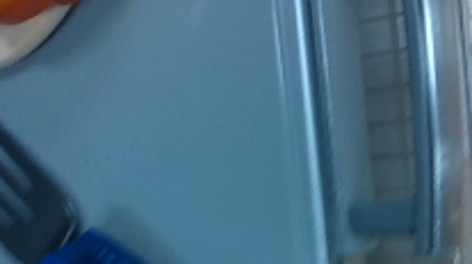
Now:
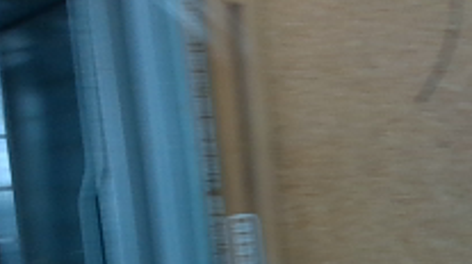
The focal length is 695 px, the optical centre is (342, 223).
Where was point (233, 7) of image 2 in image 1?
out of view
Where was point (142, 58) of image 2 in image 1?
out of view
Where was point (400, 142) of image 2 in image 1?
out of view
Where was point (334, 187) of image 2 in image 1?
out of view
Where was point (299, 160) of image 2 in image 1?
out of view
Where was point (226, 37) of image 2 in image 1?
out of view
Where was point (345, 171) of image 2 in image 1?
out of view
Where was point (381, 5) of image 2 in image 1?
out of view
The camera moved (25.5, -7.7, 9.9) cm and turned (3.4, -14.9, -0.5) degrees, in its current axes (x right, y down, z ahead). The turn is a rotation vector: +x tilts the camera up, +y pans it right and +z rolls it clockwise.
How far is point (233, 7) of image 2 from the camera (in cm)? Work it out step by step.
Match in image 1: out of view, so can't triangulate
Depth by eye ≈ 32.8 cm
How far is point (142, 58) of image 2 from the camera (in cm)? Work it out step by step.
Match in image 1: out of view, so can't triangulate
Depth by eye ≈ 28.8 cm
